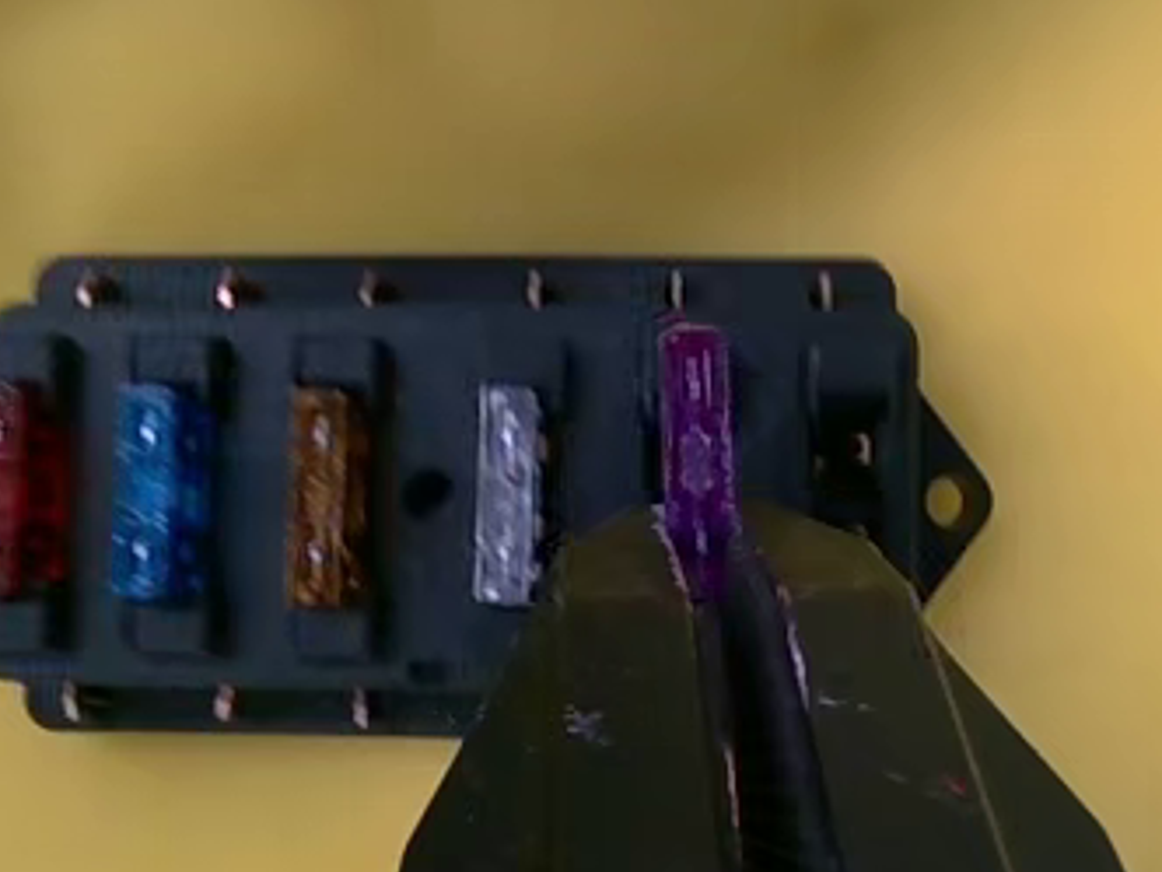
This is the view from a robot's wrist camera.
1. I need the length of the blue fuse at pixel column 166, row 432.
0.021 meters
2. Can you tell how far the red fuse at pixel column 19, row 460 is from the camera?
0.134 meters
